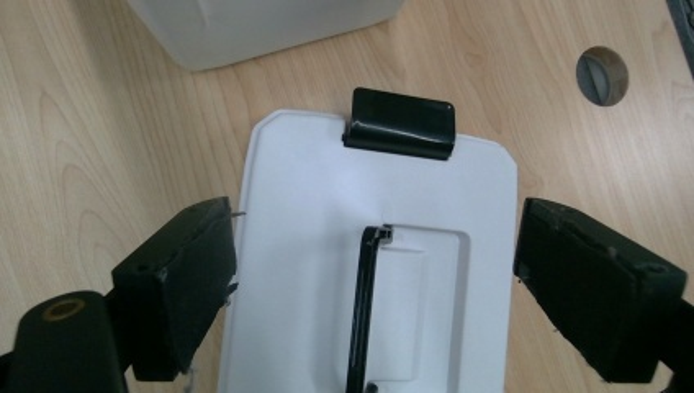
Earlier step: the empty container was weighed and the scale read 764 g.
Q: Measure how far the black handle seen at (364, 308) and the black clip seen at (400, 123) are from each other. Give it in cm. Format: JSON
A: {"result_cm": 10.8}
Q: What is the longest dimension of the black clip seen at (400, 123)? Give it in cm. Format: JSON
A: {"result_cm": 6.3}
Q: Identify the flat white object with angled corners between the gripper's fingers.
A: It is a plastic container lid.
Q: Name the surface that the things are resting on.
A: A light wood-grain tabletop
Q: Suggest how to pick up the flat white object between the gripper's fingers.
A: Grasp its thin black bar and lift
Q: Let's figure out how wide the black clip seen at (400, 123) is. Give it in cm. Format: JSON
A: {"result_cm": 3.6}
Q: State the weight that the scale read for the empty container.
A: The scale read 764 g for the empty container.
